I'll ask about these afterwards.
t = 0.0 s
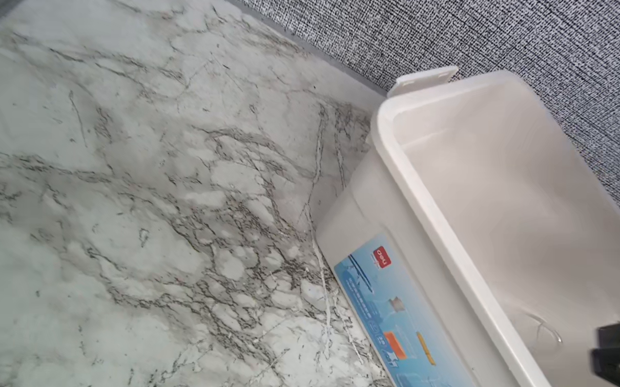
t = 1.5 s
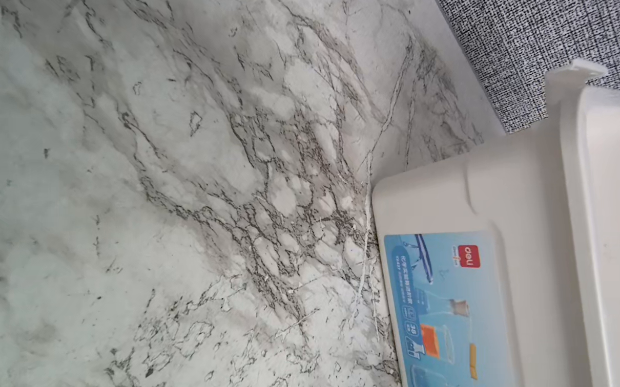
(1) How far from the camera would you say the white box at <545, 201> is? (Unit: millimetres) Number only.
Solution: 202
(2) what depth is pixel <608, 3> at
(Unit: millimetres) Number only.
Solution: 425
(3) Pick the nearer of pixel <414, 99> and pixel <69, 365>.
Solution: pixel <69, 365>
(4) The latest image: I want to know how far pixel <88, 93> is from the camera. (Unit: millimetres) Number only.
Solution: 198
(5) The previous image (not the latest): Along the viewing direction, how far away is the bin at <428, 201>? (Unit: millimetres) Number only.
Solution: 223
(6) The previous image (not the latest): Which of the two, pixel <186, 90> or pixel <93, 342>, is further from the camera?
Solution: pixel <186, 90>
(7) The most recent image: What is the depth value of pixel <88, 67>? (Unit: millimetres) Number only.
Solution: 200
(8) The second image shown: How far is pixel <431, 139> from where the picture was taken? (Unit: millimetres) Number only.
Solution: 410
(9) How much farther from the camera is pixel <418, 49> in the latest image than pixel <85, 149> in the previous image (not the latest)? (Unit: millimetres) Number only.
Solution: 92
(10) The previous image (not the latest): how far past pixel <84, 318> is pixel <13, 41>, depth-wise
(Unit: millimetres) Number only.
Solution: 80
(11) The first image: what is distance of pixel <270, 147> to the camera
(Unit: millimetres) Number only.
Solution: 413
